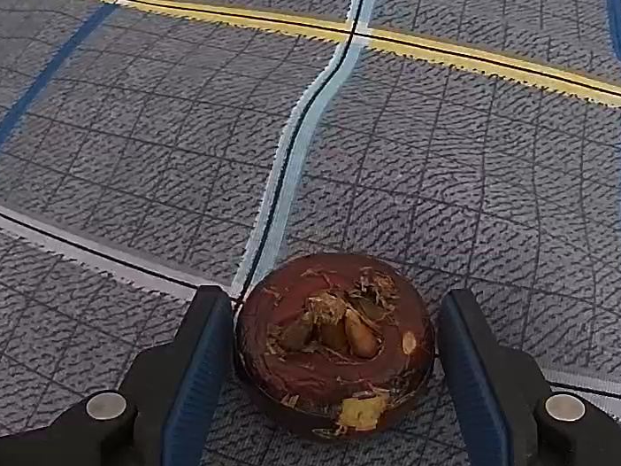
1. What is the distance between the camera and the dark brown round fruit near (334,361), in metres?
about 0.102 metres
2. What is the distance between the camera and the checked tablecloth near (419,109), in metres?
about 0.174 metres
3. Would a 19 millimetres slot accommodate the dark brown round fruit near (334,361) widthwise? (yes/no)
no
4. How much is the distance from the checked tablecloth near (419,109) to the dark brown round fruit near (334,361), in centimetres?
about 9.6 centimetres
